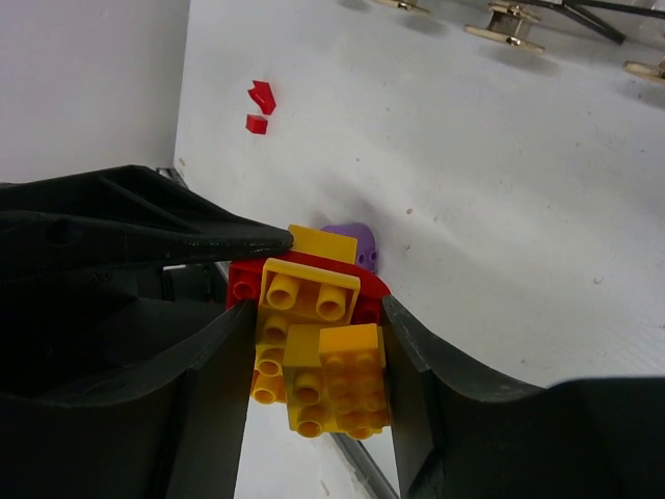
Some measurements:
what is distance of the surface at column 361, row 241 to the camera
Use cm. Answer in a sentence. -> The surface at column 361, row 241 sits about 32.1 cm away.
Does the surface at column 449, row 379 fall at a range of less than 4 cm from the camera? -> No.
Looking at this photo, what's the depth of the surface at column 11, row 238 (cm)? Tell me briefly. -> Close to 11.3 cm.
